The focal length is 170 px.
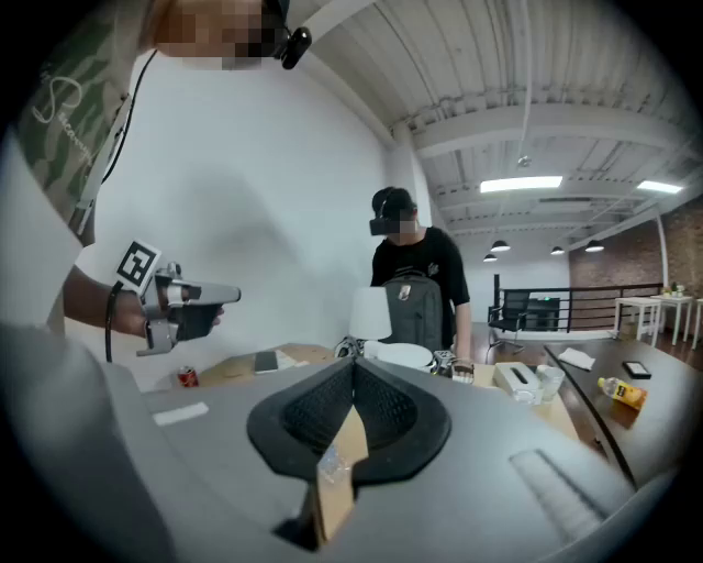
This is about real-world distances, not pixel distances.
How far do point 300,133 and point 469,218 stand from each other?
5040 mm

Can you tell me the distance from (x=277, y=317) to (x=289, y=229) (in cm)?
36.8

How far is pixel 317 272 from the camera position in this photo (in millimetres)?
787

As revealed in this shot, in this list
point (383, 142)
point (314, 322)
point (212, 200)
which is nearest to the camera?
point (212, 200)

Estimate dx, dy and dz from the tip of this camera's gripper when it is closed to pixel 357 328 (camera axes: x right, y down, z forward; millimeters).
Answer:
(21, 112, 443)

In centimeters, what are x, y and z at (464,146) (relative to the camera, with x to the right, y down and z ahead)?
(122.1, -146.5, 133.3)

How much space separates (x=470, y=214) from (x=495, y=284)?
2104 mm

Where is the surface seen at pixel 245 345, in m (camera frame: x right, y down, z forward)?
(-0.384, 0.236, 0.508)

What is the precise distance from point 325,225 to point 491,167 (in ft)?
9.90

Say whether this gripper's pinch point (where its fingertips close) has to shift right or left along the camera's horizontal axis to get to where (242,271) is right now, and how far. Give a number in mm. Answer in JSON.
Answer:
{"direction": "left", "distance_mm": 377}

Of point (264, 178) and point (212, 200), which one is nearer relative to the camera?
point (212, 200)

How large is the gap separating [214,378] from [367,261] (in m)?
1.01

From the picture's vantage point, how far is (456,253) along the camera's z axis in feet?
2.25

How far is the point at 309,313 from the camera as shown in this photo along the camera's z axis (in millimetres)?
737

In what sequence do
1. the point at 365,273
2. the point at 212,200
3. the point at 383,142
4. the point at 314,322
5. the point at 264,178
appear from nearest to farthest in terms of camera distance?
the point at 212,200, the point at 264,178, the point at 314,322, the point at 365,273, the point at 383,142

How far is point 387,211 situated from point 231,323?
69.6 centimetres

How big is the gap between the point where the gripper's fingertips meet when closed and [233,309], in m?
0.55

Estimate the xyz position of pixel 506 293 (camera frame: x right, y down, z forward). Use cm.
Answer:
(268.3, 23.5, 228.5)

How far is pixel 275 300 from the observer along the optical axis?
0.61m

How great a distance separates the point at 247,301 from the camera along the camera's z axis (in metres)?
0.53

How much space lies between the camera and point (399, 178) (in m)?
1.43

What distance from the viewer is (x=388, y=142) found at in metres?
1.38

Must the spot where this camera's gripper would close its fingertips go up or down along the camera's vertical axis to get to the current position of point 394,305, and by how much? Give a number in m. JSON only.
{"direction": "down", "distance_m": 0.058}

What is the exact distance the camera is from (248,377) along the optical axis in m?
0.37

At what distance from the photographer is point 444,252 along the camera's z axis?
704mm

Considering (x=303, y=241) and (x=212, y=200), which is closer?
(x=212, y=200)

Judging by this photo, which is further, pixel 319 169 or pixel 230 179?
pixel 319 169
